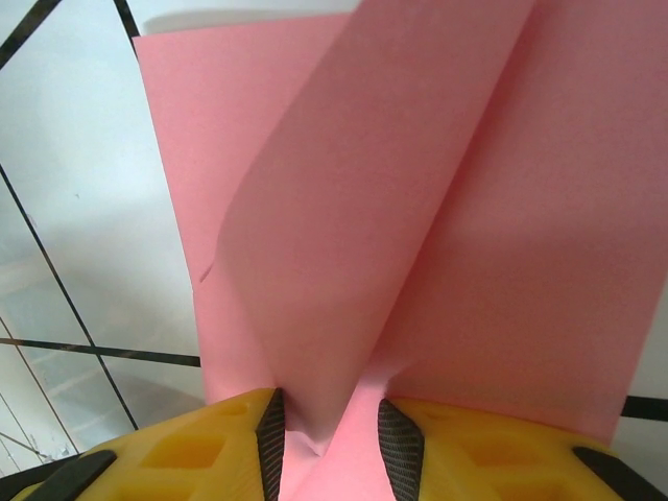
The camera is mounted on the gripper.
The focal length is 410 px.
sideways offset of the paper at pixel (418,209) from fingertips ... right: 11 mm
